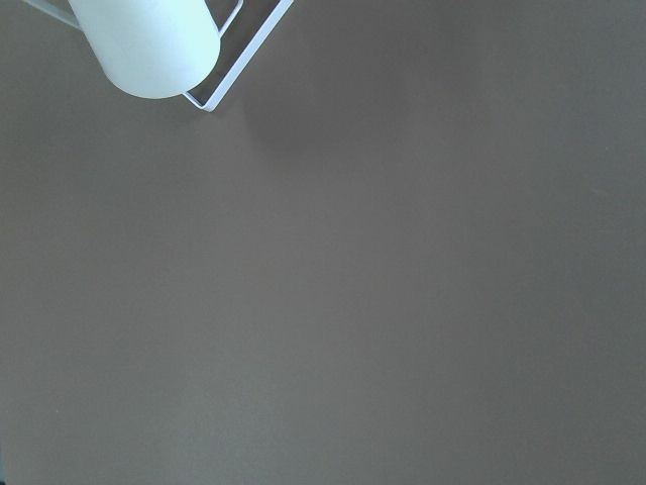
<question>In three-dimensional space, how far apart are the spot at pixel column 359, row 156 and the mug rack at column 249, row 51 in m? Format: JSON</question>
<answer>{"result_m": 0.117}</answer>
<question>how far the spot at pixel column 138, row 431 from the spot at pixel column 512, row 372
Report lengths in m. Format: JSON</question>
<answer>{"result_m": 0.302}</answer>
<question>I want to know how far the spot at pixel column 523, row 208 is from the camera. Report lengths in m. Format: JSON</question>
<answer>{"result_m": 0.327}</answer>
